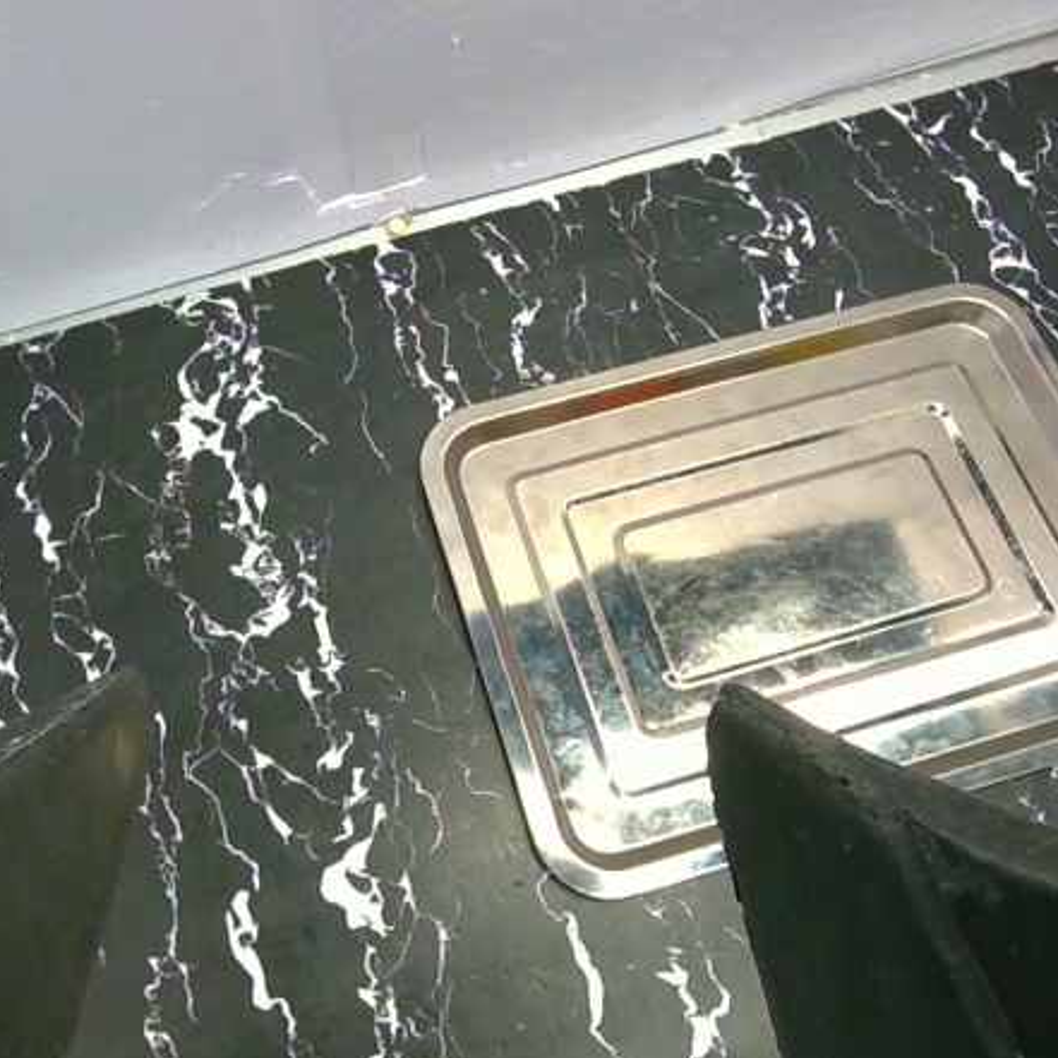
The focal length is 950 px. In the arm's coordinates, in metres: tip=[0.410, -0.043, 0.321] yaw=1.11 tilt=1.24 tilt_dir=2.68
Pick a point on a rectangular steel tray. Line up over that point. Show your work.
Rectangular steel tray: at (812, 562)
Going straight down, the gripper lands at: (430, 865)
Offset right in the picture ≈ 0.195 m
Offset up in the picture ≈ 0.149 m
Picture right, in the arm's axes = (cos(yaw), sin(yaw)) = (cos(1.11), sin(1.11)) = (0.445, 0.896)
Picture up, in the arm's axes = (-sin(yaw), cos(yaw)) = (-0.896, 0.445)
Move = offset right × picture right + offset up × picture up = 0.195 × (0.445, 0.896) + 0.149 × (-0.896, 0.445) = (-0.047, 0.241) m
Goal = tip + move = (0.410, -0.043) + (-0.047, 0.241) = (0.363, 0.198) m
Length of the move = √((-0.047)² + 0.241²) = 0.246 m
Already lined up (within 0.02 m)? 0.246 ≥ 0.02, so no
